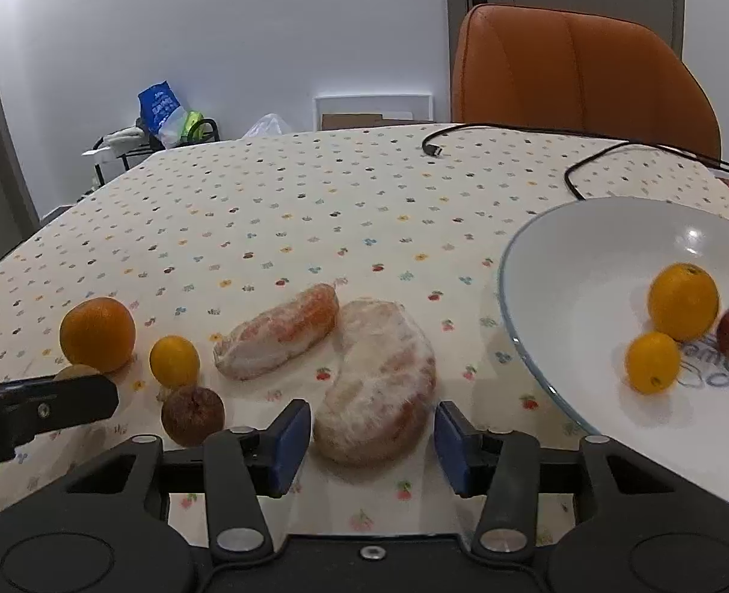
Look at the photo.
What is the true 3D distance from the orange chair near 583,68 to the white plate near 571,279 (millimeters)? Leave out the unit.
547

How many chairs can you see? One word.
One

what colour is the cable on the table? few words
Black

How far apart are point 215,285 and the dark fruit near 193,415 in real space, point to point (millimeters)? Leave out the unit.
123

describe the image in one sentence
A black gripper is over a patterned tablecloth with two pale sausage-like pieces between and beyond its fingers, some small round fruit to the left, and a white dish holding more round fruit on the right.

How far away does the orange chair near 583,68 sit from the point where this was shot (millimeters)? Leave out the unit.
568

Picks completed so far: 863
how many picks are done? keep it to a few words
863 picks

